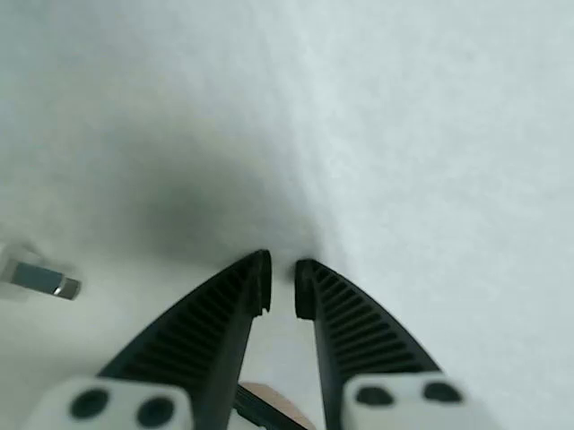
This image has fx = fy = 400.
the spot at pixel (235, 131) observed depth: 10 cm
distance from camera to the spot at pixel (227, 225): 11 cm
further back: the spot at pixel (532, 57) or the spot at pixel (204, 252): the spot at pixel (204, 252)
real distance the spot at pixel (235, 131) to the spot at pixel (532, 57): 7 cm
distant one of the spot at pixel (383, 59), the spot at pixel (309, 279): the spot at pixel (309, 279)
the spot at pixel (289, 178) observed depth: 11 cm
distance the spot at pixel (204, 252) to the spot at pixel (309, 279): 3 cm
